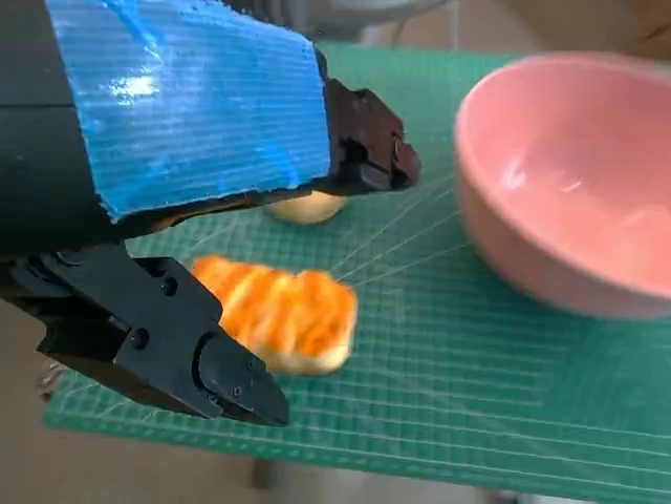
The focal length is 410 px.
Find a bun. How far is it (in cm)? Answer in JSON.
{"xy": [305, 207], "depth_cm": 30.7}
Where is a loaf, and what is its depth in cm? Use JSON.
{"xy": [279, 314], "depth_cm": 23.2}
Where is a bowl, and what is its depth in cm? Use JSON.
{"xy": [566, 201], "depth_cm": 31.4}
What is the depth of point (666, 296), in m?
0.189
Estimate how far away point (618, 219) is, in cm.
30.2
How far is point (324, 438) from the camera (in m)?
0.237
